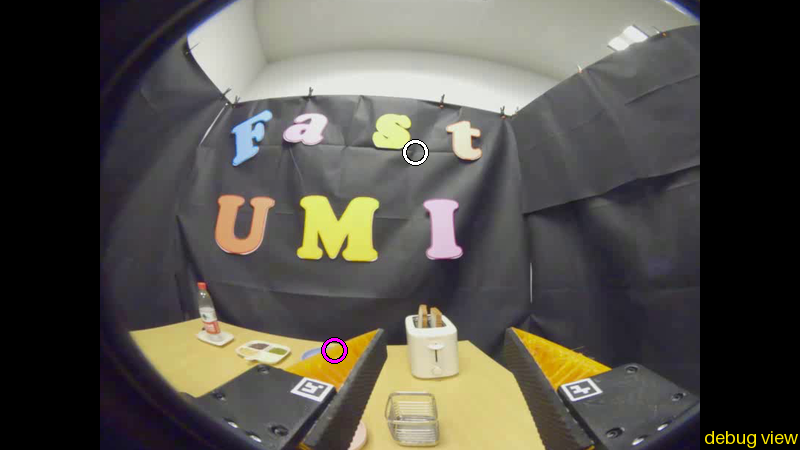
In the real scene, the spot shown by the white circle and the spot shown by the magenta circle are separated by 46.3 in, point to point.
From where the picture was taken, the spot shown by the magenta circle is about 4.5 in away.
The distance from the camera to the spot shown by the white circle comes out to 46.1 in.
